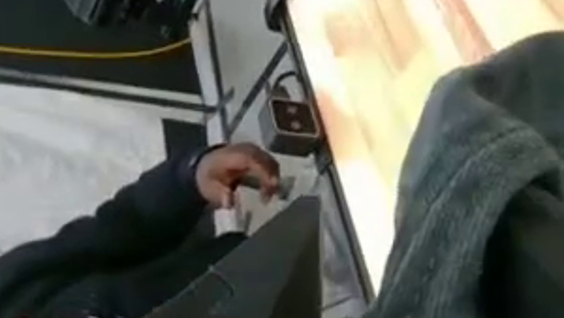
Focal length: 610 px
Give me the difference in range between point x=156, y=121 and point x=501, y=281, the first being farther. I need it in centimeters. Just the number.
282.0
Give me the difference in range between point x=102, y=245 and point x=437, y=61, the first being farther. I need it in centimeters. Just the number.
49.8
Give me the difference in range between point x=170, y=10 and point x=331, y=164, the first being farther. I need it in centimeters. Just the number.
41.7
